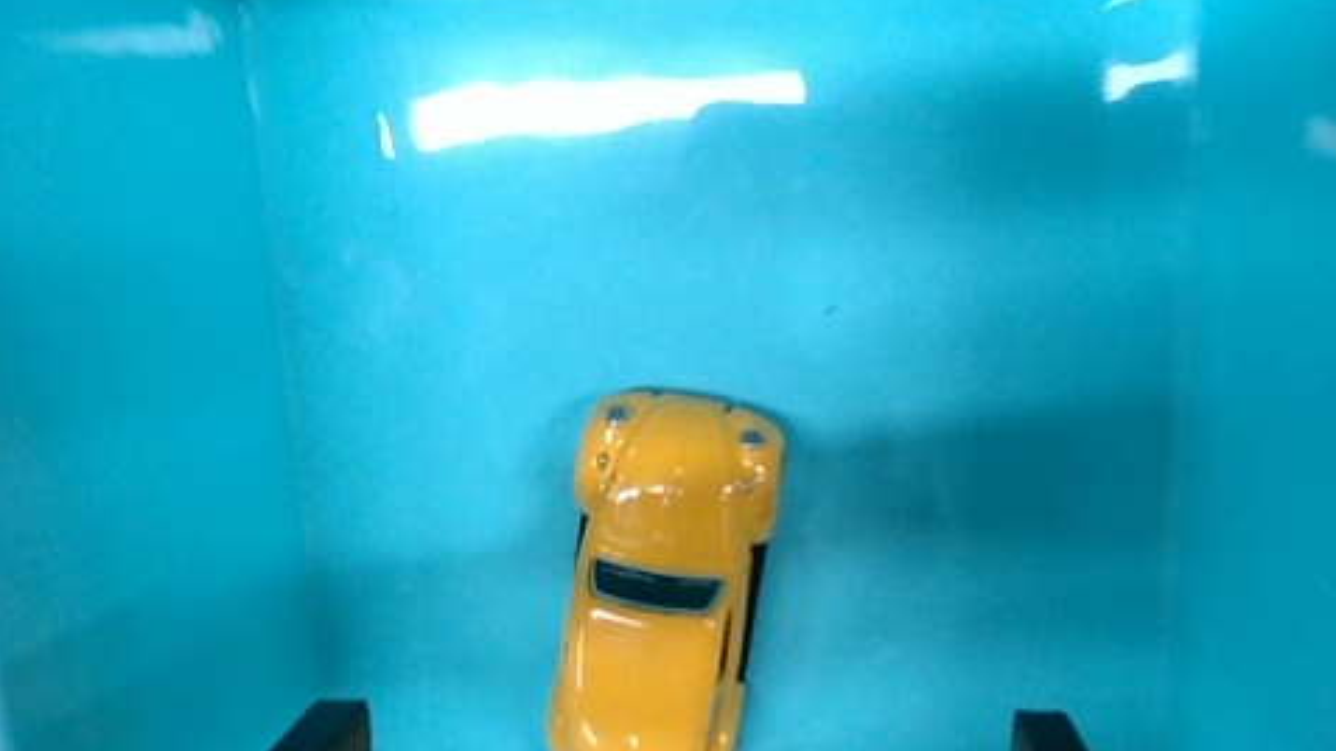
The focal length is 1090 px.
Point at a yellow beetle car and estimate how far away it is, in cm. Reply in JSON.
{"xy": [676, 474], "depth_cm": 24.8}
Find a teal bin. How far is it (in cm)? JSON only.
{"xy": [1018, 110], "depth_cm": 24.6}
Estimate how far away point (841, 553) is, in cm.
27.2
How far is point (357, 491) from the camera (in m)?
0.27
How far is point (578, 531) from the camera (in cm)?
27.5
